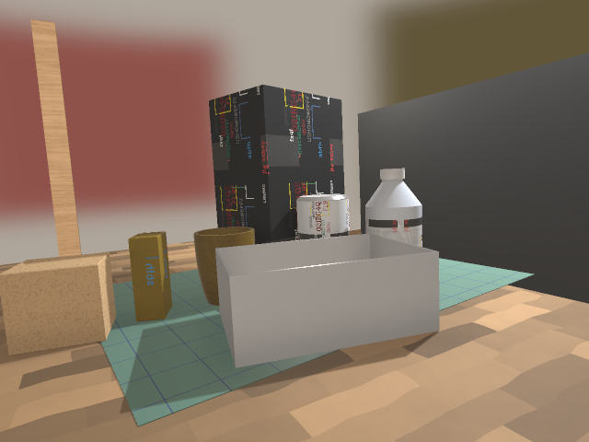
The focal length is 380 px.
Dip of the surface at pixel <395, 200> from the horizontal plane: 54 deg
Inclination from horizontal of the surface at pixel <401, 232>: 90 deg
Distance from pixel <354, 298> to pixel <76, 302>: 10.0in
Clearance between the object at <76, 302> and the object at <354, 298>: 4.4in
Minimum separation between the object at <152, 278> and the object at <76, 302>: 0.9in
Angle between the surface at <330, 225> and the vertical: 0 deg
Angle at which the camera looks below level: 7 deg
